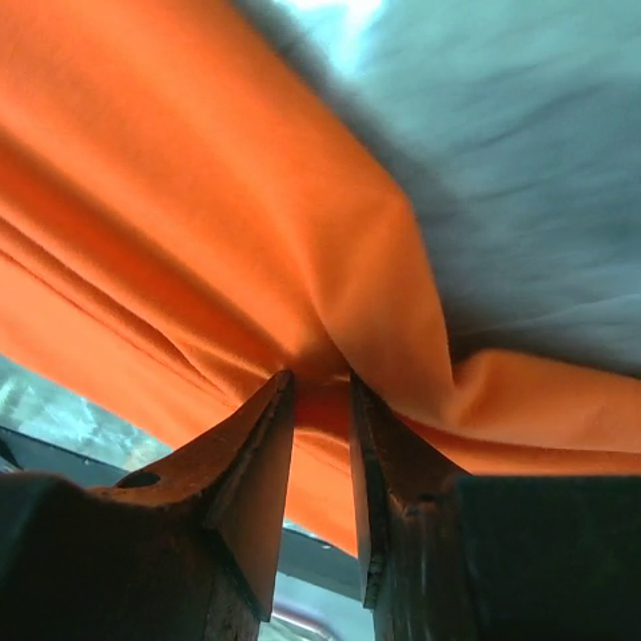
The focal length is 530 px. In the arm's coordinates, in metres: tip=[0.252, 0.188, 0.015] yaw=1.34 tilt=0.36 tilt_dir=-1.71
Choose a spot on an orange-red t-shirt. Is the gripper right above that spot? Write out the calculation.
Orange-red t-shirt: pixel (167, 200)
Going straight down, the gripper lands at: (320, 382)
Gap right in the picture: about -0.036 m
Gap up in the picture: about 0.053 m
Picture right, in the arm's axes = (cos(yaw), sin(yaw)) = (cos(1.34), sin(1.34)) = (0.229, 0.973)
Picture up, in the arm's axes = (-sin(yaw), cos(yaw)) = (-0.973, 0.229)
Move = gap right * picture right + gap up * picture up = -0.036 * (0.229, 0.973) + 0.053 * (-0.973, 0.229) = (-0.060, -0.023) m
Goal = tip + move = (0.252, 0.188) + (-0.060, -0.023) = (0.192, 0.165) m
Length of the move = sqrt((-0.060)^2 + (-0.023)^2) = 0.064 m
Lined up (within 0.02 m)? 0.064 >= 0.02, so no
